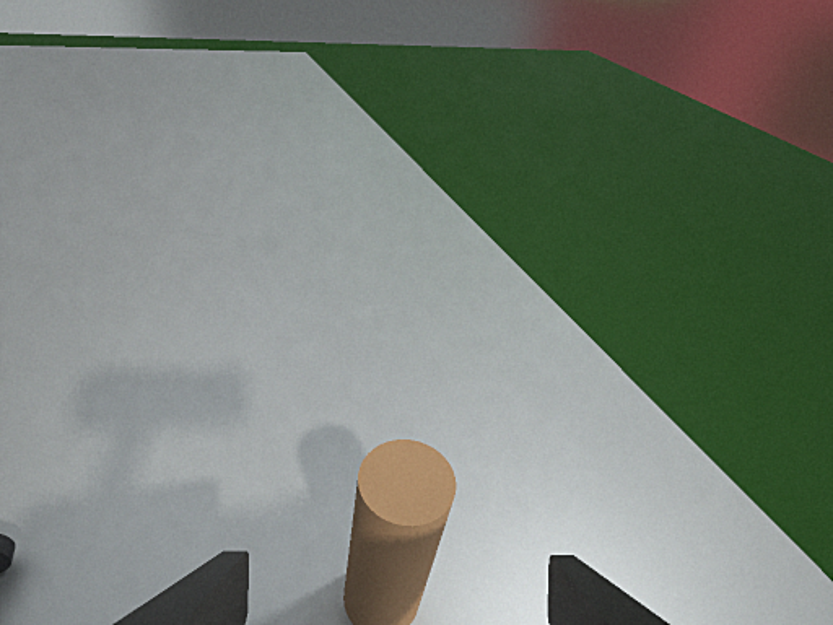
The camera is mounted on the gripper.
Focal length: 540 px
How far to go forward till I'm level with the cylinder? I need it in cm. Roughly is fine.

~3cm.

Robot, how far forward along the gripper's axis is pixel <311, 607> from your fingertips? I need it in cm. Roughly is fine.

~8cm.

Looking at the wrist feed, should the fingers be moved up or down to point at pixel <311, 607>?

Down.

